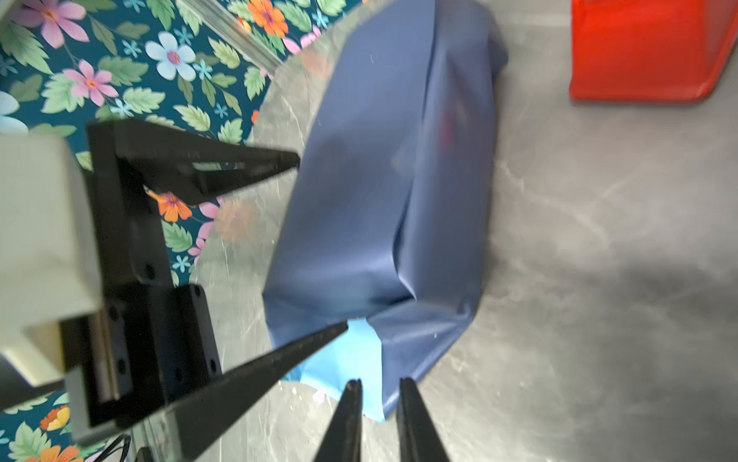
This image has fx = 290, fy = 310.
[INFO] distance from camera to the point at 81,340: 11.0 centimeters.
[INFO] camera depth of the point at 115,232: 12.0 centimeters.
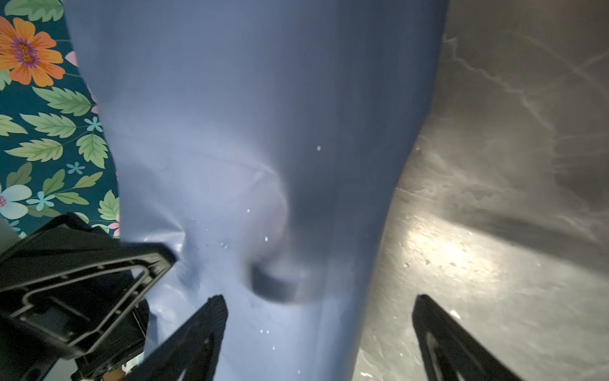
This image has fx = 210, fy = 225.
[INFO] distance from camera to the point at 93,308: 13.3 centimeters.
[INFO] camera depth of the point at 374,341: 17.6 centimeters.
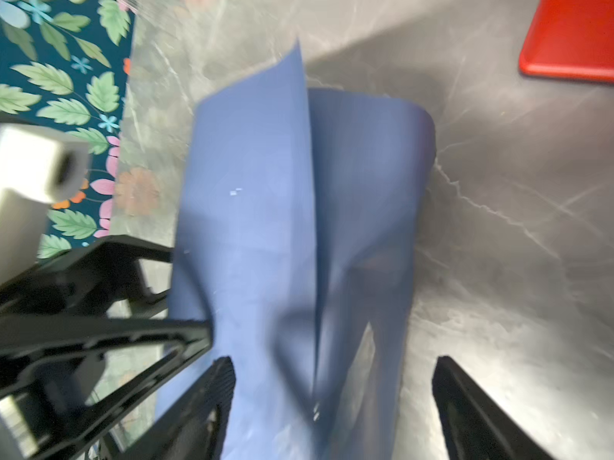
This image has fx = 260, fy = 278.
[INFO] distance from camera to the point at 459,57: 13.4 centimeters.
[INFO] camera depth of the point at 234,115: 12.3 centimeters.
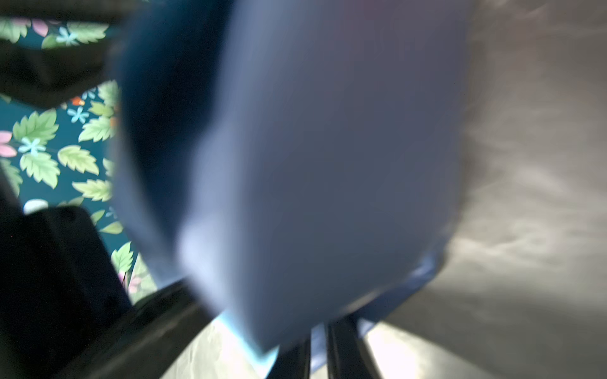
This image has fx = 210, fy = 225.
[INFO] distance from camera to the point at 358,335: 7.3 centimeters.
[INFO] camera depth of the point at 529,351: 5.4 centimeters.
